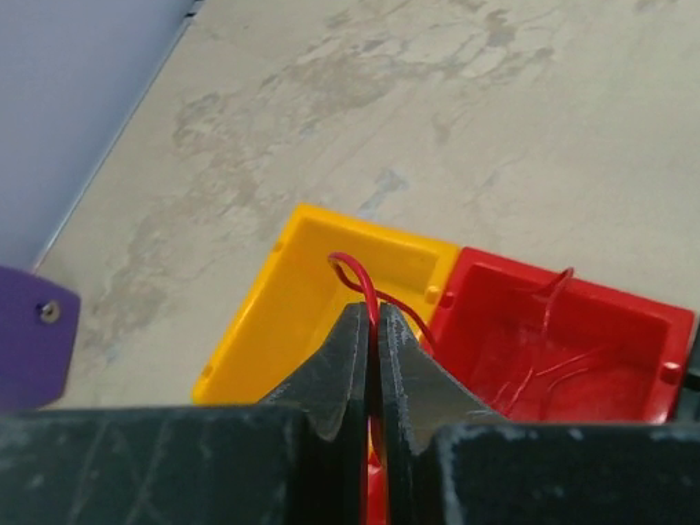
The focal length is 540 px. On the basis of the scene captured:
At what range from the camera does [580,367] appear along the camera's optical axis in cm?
32.1

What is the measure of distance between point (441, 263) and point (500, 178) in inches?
5.32

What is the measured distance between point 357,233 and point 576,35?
0.270 m

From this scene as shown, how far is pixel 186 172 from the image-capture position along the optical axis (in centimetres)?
54.7

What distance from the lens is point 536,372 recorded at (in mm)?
330

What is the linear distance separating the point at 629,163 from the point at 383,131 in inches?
7.88

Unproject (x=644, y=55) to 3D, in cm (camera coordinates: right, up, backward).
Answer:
(22.8, 16.0, -40.1)

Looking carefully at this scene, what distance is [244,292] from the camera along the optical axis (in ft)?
1.484

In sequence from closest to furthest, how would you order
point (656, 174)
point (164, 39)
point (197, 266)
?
1. point (656, 174)
2. point (197, 266)
3. point (164, 39)

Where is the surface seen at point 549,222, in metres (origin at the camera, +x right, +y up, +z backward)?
(0.140, 0.028, -0.373)

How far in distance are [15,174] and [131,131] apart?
0.127 m

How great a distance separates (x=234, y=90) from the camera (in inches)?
22.77

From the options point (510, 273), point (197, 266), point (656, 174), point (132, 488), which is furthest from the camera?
point (197, 266)

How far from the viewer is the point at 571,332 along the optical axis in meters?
0.309

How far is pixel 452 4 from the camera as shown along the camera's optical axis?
508 millimetres

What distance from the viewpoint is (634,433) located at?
1.27 inches

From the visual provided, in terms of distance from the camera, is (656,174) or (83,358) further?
(83,358)

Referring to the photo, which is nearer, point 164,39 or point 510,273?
point 510,273

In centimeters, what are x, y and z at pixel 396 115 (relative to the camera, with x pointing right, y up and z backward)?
(4.1, 13.0, -47.3)

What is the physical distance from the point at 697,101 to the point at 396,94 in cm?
24.0

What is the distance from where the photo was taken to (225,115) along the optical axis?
56.6 cm

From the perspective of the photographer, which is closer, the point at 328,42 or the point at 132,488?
the point at 132,488

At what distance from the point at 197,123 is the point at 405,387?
545mm
